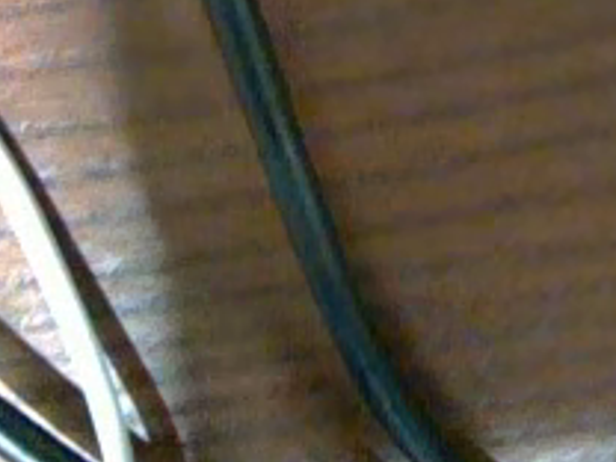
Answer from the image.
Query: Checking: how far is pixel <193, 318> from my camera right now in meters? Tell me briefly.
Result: The photo places pixel <193, 318> at a depth of 0.104m.
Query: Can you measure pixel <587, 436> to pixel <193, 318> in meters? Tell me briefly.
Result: Between pixel <587, 436> and pixel <193, 318>, the distance is 0.044m.
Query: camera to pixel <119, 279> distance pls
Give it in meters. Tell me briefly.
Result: The distance from the camera to pixel <119, 279> is 0.104m.
